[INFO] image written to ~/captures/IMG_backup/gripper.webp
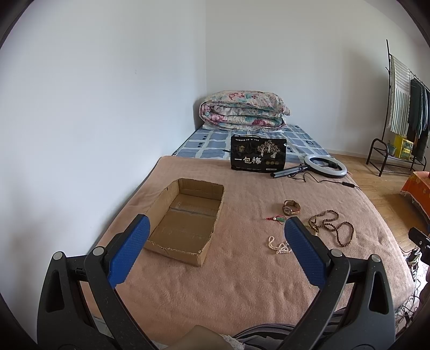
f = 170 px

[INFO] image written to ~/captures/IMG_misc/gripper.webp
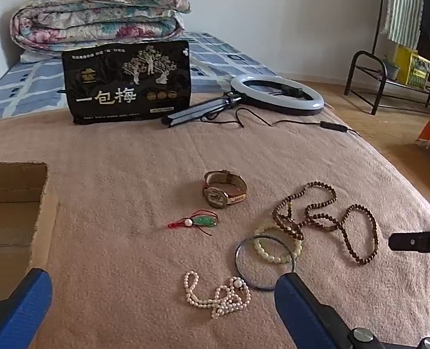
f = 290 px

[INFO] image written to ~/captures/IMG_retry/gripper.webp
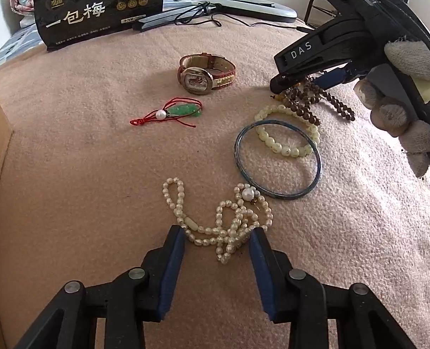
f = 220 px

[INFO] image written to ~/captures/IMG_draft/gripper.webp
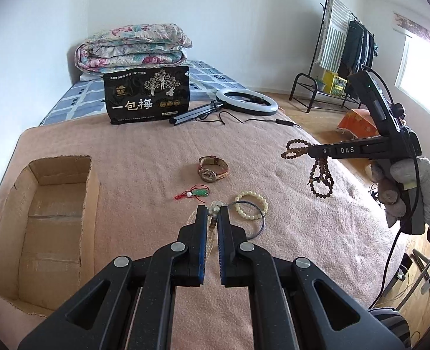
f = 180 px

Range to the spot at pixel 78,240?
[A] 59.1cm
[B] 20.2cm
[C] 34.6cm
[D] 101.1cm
B
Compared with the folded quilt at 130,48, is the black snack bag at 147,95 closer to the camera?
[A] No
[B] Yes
B
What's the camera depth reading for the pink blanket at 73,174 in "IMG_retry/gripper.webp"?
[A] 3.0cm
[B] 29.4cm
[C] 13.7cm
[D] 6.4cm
C
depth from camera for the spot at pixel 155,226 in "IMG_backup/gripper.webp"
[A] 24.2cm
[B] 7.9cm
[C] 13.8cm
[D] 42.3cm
D
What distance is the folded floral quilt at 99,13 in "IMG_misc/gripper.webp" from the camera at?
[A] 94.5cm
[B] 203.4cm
A
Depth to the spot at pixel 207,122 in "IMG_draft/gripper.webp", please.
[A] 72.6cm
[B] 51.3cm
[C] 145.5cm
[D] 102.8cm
B
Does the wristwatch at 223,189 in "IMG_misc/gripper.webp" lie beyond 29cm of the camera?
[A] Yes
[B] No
A
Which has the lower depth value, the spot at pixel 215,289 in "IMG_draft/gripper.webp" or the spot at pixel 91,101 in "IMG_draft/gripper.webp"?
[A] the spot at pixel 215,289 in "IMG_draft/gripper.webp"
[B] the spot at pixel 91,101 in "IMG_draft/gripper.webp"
A
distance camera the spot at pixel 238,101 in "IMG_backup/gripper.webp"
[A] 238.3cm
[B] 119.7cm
B
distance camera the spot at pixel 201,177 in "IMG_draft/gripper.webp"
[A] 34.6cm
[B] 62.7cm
A
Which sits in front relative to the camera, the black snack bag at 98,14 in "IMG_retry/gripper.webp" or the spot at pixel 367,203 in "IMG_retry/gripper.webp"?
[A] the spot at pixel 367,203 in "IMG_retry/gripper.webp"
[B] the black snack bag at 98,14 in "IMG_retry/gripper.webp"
A
